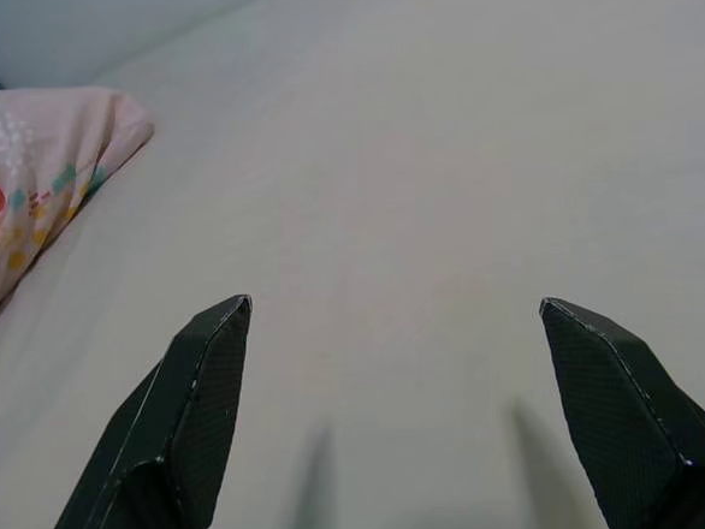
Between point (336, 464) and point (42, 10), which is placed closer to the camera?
point (336, 464)

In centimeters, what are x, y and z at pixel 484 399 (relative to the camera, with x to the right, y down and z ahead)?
(4.6, 4.8, 17.2)

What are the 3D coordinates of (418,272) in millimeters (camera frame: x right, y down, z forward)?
(31, 4, 227)

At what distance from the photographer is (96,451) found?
2.65 inches

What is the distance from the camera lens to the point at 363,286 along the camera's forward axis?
237mm

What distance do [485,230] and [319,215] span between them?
10.8 cm

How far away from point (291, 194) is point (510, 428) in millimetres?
216

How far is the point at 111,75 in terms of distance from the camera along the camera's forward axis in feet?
2.803

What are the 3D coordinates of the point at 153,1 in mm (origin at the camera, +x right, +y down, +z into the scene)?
(-342, -452, 824)

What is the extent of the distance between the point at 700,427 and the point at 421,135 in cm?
26.2

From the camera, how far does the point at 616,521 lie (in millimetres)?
81

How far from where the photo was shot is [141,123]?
1.796 feet

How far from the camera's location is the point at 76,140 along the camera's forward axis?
0.496m

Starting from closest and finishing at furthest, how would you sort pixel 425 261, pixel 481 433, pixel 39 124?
pixel 481 433, pixel 425 261, pixel 39 124

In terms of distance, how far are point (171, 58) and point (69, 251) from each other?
454mm

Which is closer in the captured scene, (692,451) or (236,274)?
(692,451)

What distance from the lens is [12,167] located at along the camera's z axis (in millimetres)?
448

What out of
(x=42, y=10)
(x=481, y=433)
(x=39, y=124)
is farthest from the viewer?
(x=42, y=10)

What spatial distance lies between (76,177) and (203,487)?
496mm

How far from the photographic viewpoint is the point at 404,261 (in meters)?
0.236

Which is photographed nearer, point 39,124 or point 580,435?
point 580,435

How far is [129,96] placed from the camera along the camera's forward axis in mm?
557

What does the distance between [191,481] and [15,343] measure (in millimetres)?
380
